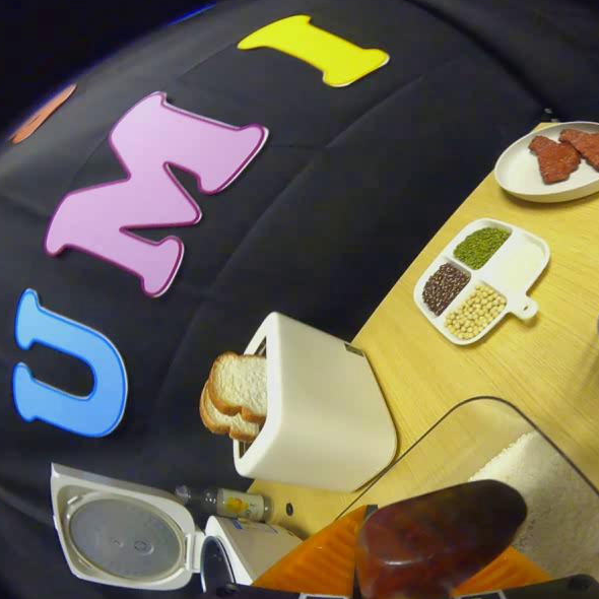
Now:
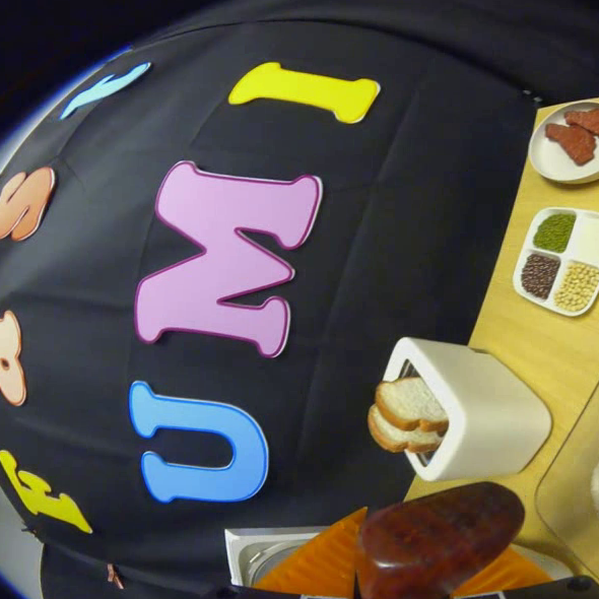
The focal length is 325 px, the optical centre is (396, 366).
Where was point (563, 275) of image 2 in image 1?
[467, 295]
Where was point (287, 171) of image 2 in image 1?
[243, 117]
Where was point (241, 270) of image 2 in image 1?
[153, 203]
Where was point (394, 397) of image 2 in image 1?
[230, 373]
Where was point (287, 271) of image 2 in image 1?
[195, 214]
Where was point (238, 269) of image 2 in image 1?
[150, 202]
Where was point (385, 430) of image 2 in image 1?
[209, 407]
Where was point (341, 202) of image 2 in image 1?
[279, 158]
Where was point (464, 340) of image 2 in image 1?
[348, 334]
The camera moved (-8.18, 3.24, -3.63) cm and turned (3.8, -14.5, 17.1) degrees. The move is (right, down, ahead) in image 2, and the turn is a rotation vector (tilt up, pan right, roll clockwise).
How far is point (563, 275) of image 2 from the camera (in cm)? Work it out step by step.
In image 1: (467, 295)
Lens distortion: too large to triangulate
Depth by eye ≈ 37.3 cm
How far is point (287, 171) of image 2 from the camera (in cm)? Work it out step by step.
In image 1: (243, 117)
Lens distortion: too large to triangulate
Depth by eye ≈ 43.9 cm
